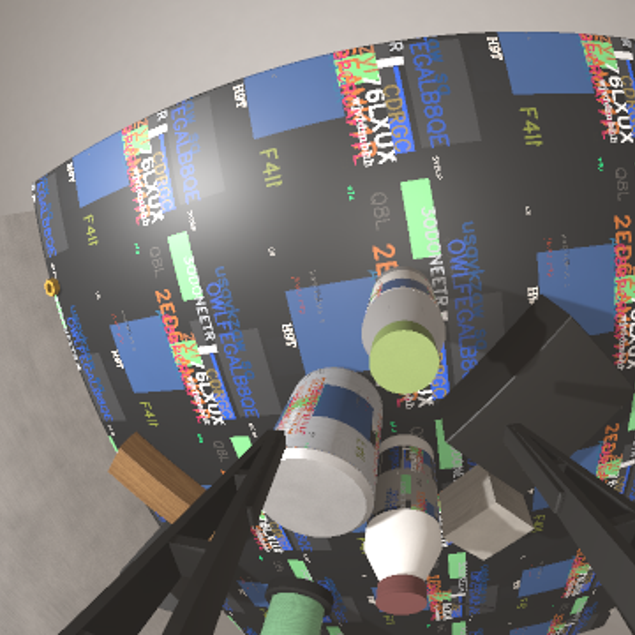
pre-approach TCP alignment for the block seen at (x=482, y=514) (centimeters): right by 8.3; down by 14.0
claw alignment to the bottle seen at (x=404, y=524) (centimeters): right by 1.5; down by 10.7
left/right shift for the box seen at (x=533, y=392) (centimeters): right by 9.9
the can alignment move from the gripper axis (centimeters): left by 2.9; down by 4.8
the block seen at (x=154, y=478) side-to-side offset from the fingertips (centimeters): left by 22.0
TCP lateral offset to the bottle seen at (x=403, y=341) (centimeters): right by 0.6
closest to end effector among the spot at pixel (x=318, y=443) and the spot at pixel (x=459, y=378): spot at pixel (x=318, y=443)
fingertip approach distance the bottle seen at (x=404, y=524) (centimeters): 8.2
